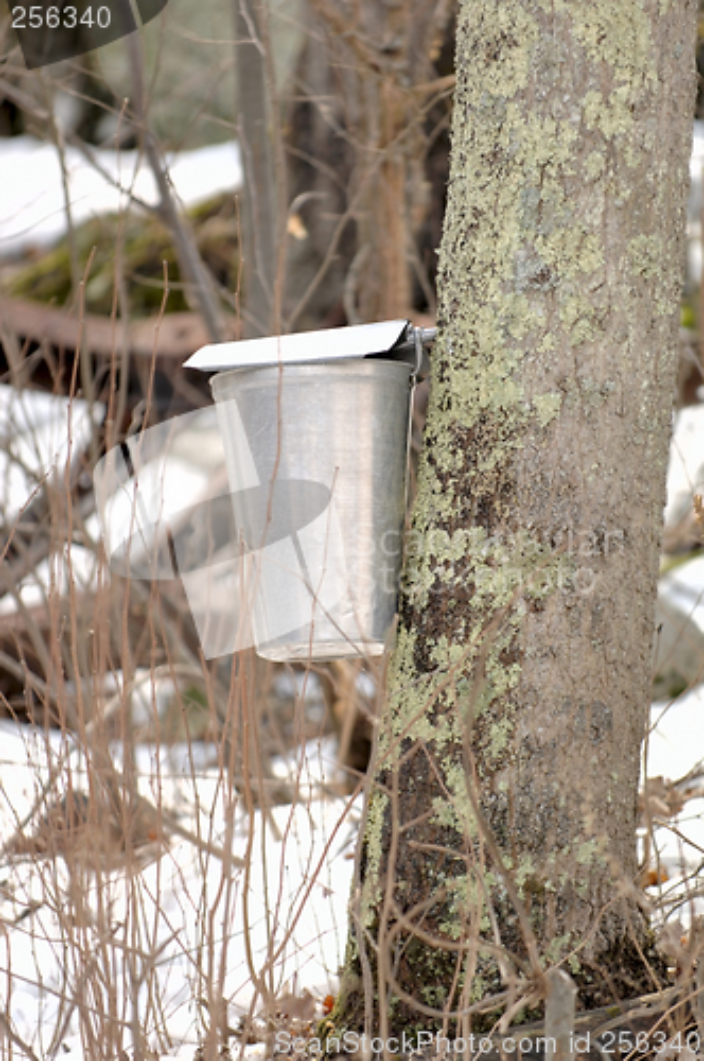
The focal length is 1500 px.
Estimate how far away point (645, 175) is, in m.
1.430
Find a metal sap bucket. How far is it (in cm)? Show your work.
Position in the image: (319, 499)
Edges: (312, 363), (325, 658)
Span in the image = sqrt((325 - 312)^2 + (658 - 363)^2) = 295 px
Actual span ≈ 28.3 cm
Distance from the camera = focal length * actual span / span in the image = 1500 * 28.3 / 295 = 143.9 cm
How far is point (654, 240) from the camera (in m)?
1.443
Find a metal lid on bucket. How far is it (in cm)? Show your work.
Position in the image: (321, 349)
Edges: (189, 357), (433, 338)
Span in the image = sqrt((433 - 189)^2 + (357 - 338)^2) = 245 px
Actual span ≈ 23.3 cm
Distance from the camera = focal length * actual span / span in the image = 1500 * 23.3 / 245 = 142.7 cm
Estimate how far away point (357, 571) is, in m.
1.449
